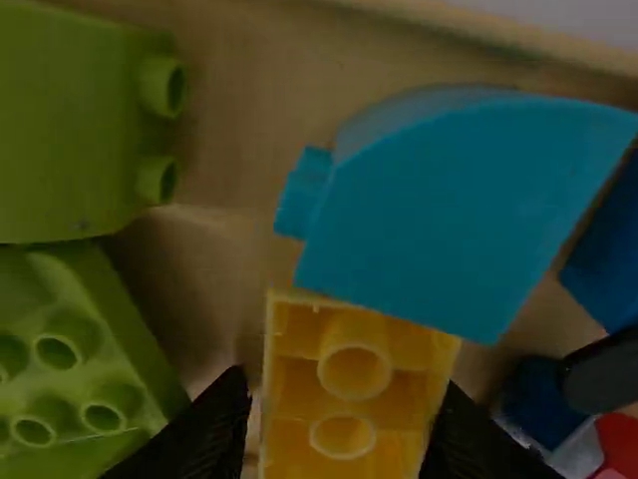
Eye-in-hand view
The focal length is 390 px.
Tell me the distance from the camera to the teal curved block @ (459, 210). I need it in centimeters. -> Approximately 4.5 cm.
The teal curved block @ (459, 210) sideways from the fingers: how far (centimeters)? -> Right 1.5 cm.
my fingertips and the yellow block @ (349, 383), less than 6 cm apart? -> Yes.
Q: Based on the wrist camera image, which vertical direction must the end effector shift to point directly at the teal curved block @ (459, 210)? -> Up.
